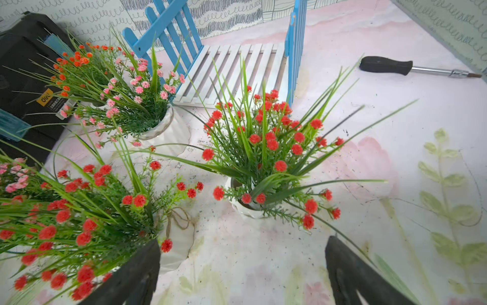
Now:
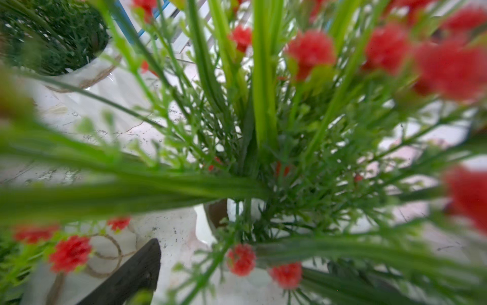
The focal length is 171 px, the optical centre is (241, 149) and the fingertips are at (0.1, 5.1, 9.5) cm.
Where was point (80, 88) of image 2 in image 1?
[154, 136]
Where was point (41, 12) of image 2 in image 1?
[145, 105]
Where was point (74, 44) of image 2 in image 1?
[155, 115]
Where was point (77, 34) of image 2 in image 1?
[157, 111]
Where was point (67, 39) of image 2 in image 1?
[152, 114]
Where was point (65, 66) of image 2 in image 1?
[148, 127]
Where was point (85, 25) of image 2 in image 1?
[160, 106]
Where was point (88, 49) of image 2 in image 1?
[159, 116]
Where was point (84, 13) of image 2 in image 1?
[161, 101]
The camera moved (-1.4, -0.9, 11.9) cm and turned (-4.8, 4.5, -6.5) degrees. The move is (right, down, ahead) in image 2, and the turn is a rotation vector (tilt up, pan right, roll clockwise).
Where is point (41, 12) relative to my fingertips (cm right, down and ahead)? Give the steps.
Match in image 1: (145, 105)
Lens distortion: small
Corrected for the turn = (145, 105) rotated by (4.8, -4.5, 6.5) degrees = (130, 74)
Shift in x = 130 - 41 = 89 px
Pixels from centre = 130 - 241 = -111 px
Depth = (focal length × move right - pixels from centre × move ahead) / shift = (171 × (-1.4) - (-111) × 11.9) / 89 = (-239.4 - (-1320.9)) / 89 = 1081.5 / 89 = 12.2 cm
Right of the camera ≈ -14.3 cm
Down from the camera ≈ -9.2 cm
From the fingertips = (right, down, depth) - fingertips = (-14.3, -9.2, 12.2) - (0.1, 5.1, 9.5) = (-14.4, -14.3, 2.7) cm
Would closing now pinch that exact spot? no
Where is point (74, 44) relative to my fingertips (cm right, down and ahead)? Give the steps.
Match in image 1: (155, 115)
Lens distortion: small
Corrected for the turn = (155, 115) rotated by (4.8, -4.5, 6.5) degrees = (141, 87)
Shift in x = 141 - 74 = 67 px
Pixels from centre = 141 - 241 = -100 px
Depth = (focal length × move right - pixels from centre × move ahead) / shift = (171 × (-1.4) - (-100) × 11.9) / 67 = (-239.4 - (-1190)) / 67 = 950.6 / 67 = 14.2 cm
Right of the camera ≈ -14.0 cm
Down from the camera ≈ -8.2 cm
From the fingertips = (right, down, depth) - fingertips = (-14.0, -8.2, 14.2) - (0.1, 5.1, 9.5) = (-14.1, -13.3, 4.7) cm
Would closing now pinch that exact spot? no
